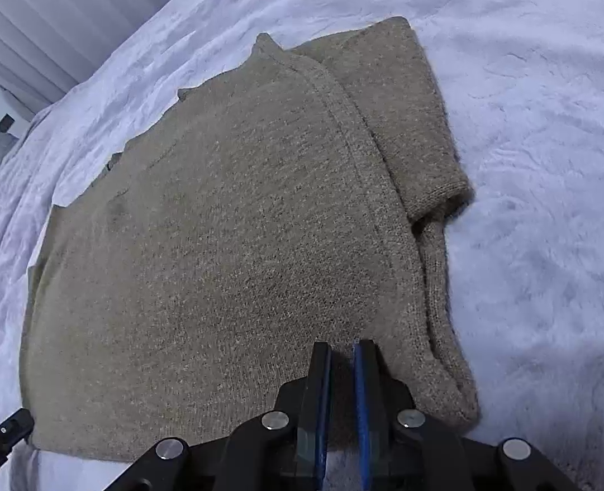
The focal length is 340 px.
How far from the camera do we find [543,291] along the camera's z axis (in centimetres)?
8.0

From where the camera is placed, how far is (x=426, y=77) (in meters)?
0.147

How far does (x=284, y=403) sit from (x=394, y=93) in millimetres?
144

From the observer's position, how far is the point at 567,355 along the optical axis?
0.068 m

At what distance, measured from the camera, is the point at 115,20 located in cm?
128.1

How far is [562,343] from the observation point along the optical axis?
7.0cm

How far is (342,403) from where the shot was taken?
9.7 cm

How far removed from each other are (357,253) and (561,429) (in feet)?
0.279

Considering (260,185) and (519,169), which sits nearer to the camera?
(519,169)

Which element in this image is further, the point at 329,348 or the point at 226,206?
the point at 226,206

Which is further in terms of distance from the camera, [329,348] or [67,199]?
[67,199]

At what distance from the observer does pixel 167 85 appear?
0.335 m

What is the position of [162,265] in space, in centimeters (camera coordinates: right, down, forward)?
(-7.3, 1.0, 16.8)

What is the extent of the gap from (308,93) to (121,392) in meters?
0.187

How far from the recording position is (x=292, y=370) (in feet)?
0.363

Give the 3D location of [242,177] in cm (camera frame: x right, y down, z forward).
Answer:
(-3.0, -3.4, 16.7)

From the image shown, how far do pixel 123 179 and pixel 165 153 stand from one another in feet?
0.215
